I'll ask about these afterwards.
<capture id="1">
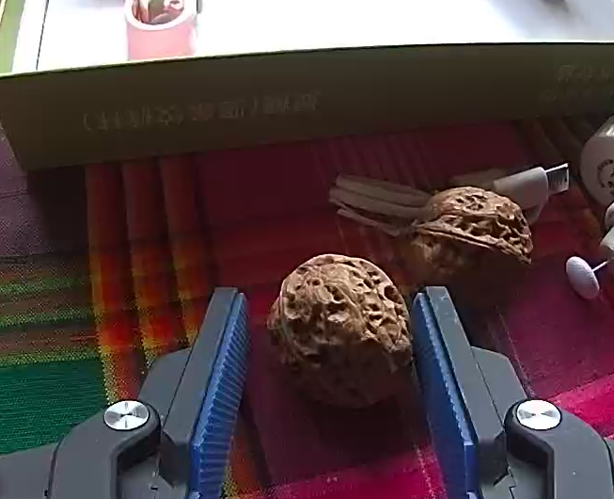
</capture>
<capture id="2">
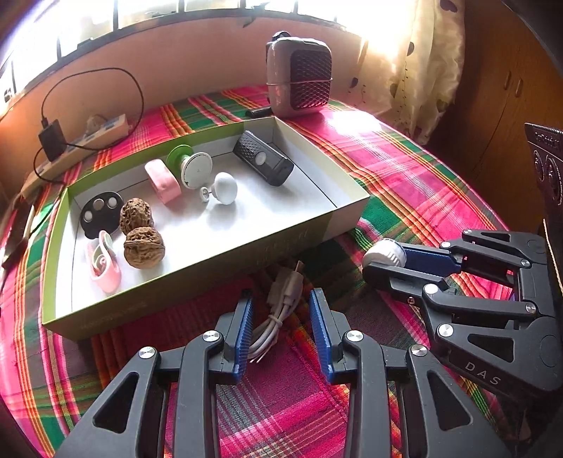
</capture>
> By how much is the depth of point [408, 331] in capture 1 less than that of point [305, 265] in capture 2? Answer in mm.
31
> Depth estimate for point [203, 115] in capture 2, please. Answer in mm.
307
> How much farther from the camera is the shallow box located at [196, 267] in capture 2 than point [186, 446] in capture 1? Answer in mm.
24
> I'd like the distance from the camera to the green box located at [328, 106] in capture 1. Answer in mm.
145
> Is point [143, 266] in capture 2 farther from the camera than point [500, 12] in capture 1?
No
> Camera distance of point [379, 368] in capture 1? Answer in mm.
111
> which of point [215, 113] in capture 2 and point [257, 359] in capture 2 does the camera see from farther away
point [215, 113] in capture 2
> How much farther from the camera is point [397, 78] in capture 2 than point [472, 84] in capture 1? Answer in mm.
318
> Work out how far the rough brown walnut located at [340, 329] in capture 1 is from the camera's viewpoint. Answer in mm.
108
